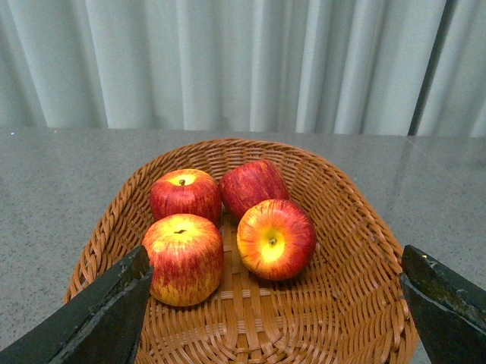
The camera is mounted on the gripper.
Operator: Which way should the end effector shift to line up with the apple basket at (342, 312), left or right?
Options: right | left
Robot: right
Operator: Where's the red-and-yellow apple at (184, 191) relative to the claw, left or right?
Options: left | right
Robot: left
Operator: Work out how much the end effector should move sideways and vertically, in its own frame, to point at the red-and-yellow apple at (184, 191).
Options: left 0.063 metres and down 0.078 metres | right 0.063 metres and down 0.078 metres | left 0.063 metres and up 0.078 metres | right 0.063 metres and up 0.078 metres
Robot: left 0.063 metres and down 0.078 metres
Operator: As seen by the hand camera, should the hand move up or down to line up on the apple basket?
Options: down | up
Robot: down
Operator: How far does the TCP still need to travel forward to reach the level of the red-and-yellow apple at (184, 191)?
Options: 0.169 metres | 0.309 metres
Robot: 0.169 metres
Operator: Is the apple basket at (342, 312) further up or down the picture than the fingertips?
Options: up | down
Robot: down
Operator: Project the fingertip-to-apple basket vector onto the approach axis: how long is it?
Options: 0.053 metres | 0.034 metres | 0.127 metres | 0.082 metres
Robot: 0.082 metres
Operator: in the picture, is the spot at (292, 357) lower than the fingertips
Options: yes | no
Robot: yes
